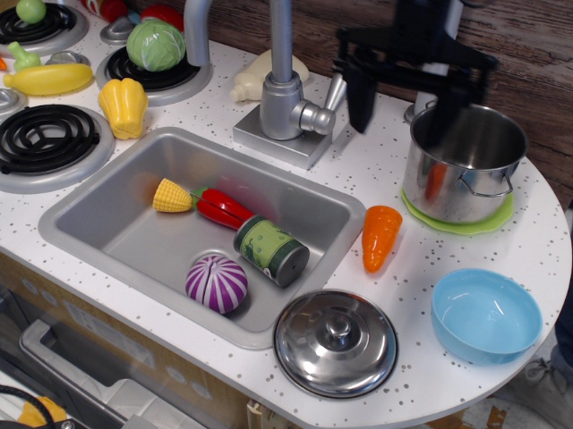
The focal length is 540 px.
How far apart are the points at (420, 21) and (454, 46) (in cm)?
3.7
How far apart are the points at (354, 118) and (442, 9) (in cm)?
9.5
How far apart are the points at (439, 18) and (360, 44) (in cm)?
5.3
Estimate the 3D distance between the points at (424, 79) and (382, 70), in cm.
2.8
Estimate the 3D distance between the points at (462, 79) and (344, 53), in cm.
7.8
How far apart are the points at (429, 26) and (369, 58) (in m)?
0.053
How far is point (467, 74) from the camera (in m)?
0.341
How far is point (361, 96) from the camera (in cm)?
36.6
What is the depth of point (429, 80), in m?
0.350
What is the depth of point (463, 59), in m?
0.333
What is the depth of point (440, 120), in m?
0.356
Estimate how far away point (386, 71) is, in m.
0.358
